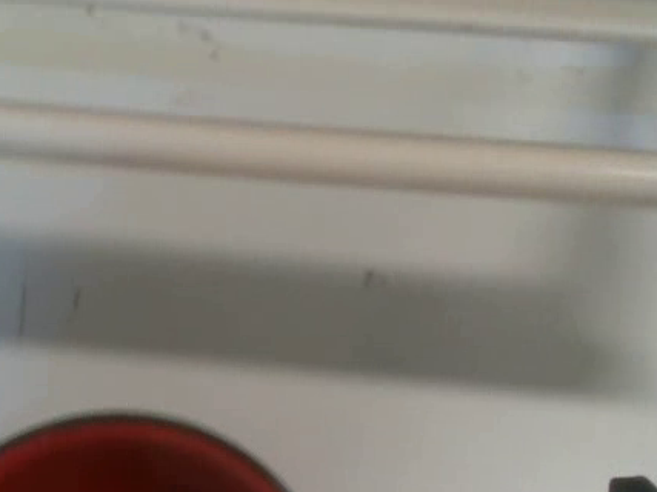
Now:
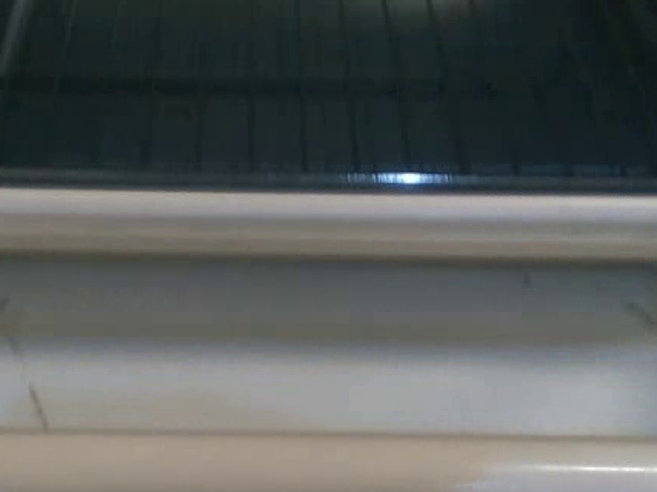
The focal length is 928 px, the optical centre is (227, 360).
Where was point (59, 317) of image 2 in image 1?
out of view
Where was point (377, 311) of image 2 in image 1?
out of view
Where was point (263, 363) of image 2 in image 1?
out of view
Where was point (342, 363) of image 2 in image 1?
out of view
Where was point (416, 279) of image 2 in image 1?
out of view
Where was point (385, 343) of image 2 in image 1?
out of view
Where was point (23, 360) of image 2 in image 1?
out of view
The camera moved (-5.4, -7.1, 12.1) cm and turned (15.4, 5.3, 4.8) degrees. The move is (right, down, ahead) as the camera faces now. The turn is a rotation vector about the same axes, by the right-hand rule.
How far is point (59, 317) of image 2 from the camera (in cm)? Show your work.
In image 1: out of view, so can't triangulate
Depth ≈ 45.1 cm
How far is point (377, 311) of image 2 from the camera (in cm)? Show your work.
In image 1: out of view, so can't triangulate
Depth ≈ 45.9 cm
